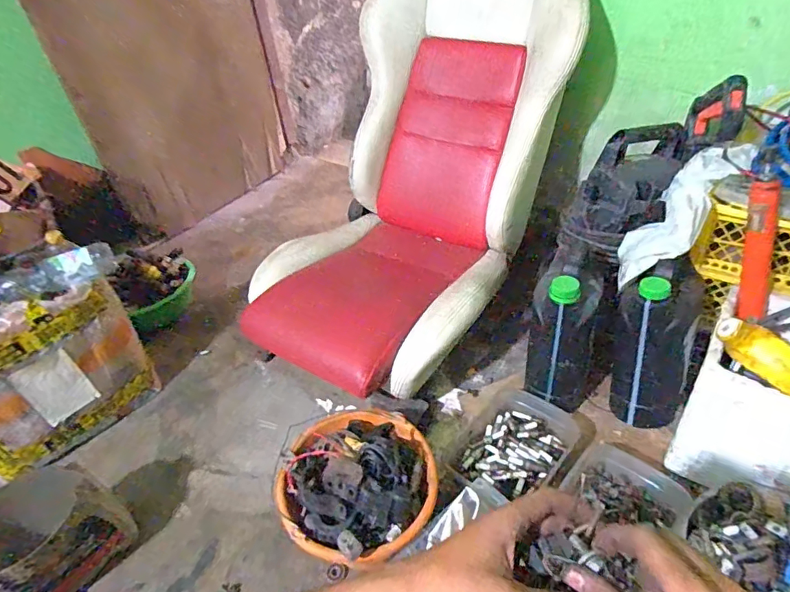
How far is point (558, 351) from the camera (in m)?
0.845
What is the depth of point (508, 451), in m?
0.904
